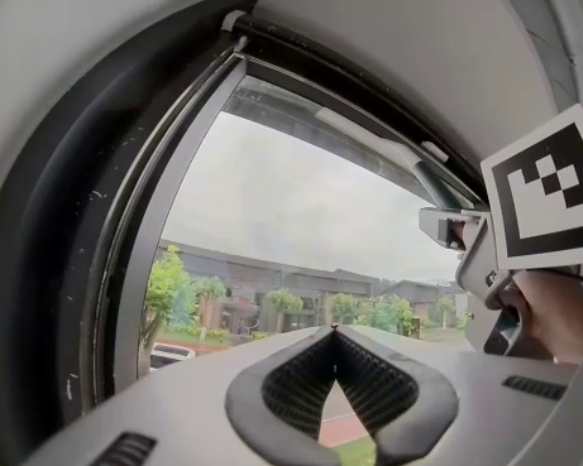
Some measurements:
1. How far is it from the surface at (294, 137) over to the surface at (404, 115)?
[1] 414 mm
[2] 192 mm
[3] 90 mm
2
2. between the surface at (404, 115) and the surface at (275, 66) which is further from camera
[1] the surface at (404, 115)
[2] the surface at (275, 66)
1
3. how far away is the surface at (355, 177) from the camera in this shot
[1] 179 mm
[2] 332 mm
2
4. If I'm looking through this camera, how far away is the surface at (491, 339)?
[1] 38 mm
[2] 53 mm
[3] 75 mm
3
5. How far from the camera would you say the surface at (294, 137) is?
[1] 157 mm
[2] 584 mm
[3] 303 mm
3
6. How long would a straight line from the surface at (491, 339) to the surface at (300, 368) be?
[1] 227 mm
[2] 131 mm
[3] 394 mm
[4] 75 mm
2
7. the surface at (300, 368) further than 200 mm from cam
[1] No
[2] Yes
1
